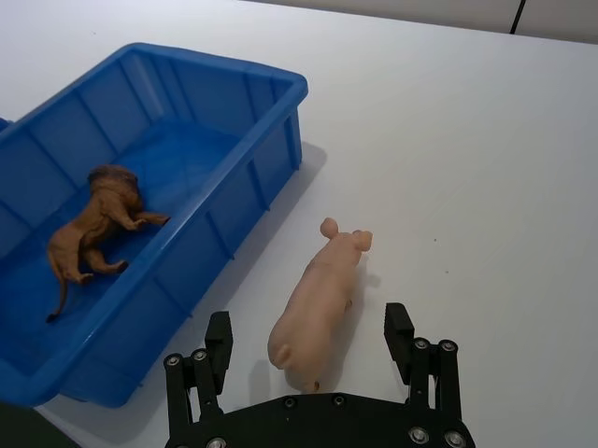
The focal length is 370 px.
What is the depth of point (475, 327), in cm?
21.2
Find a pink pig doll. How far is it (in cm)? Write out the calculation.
Location: (316, 301)
Edge pixels: (291, 294), (346, 315)
Apparent span = sqrt((346 - 291)^2 + (315 - 294)^2) = 59 px
Real span: about 3.1 cm
Distance from the camera = focal length * real span / apparent span = 370 * 3.1 / 59 = 19.4 cm
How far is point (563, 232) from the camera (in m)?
0.24
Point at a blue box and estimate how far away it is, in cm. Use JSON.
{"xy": [233, 201], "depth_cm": 23.1}
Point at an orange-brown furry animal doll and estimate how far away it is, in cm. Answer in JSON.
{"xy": [94, 227], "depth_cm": 24.8}
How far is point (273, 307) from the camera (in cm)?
23.4
